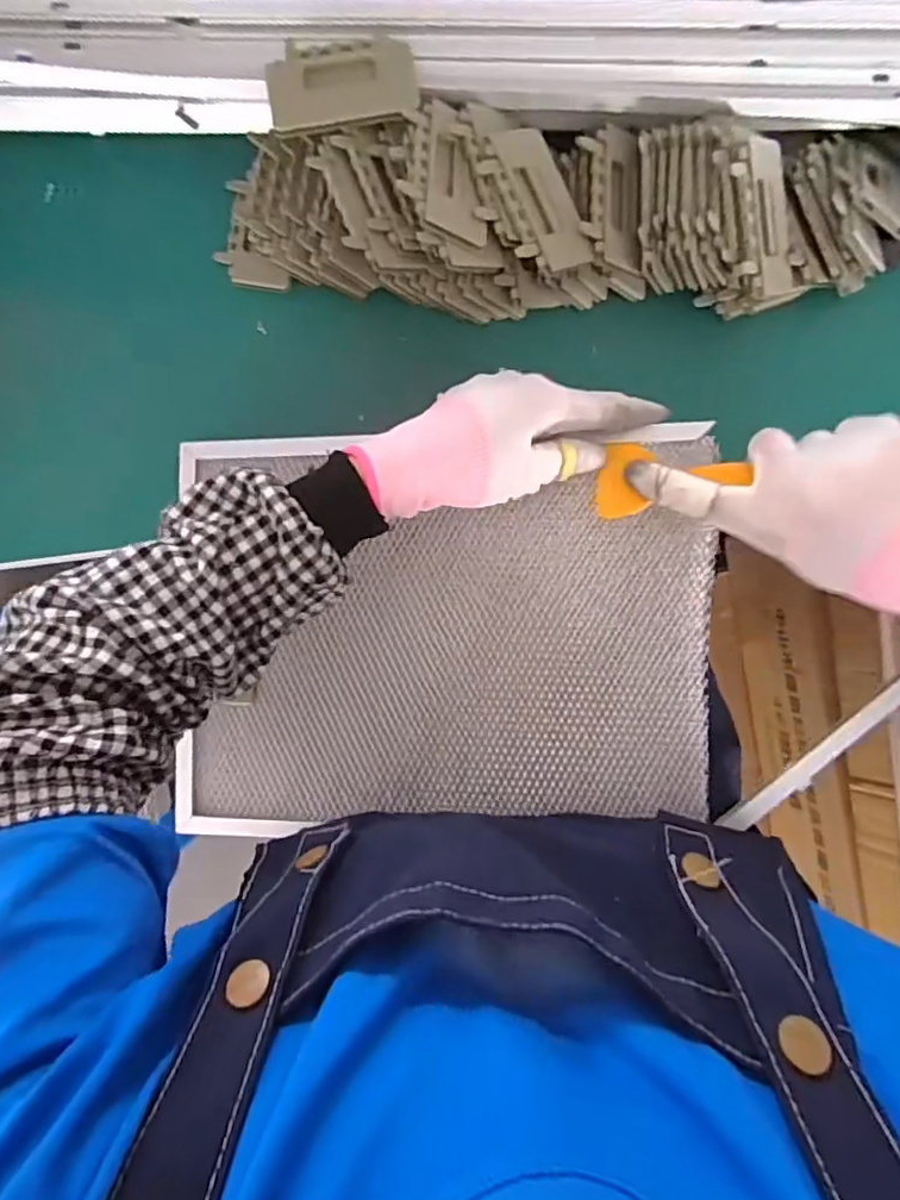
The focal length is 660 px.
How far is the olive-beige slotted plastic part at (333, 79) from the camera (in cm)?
38.4
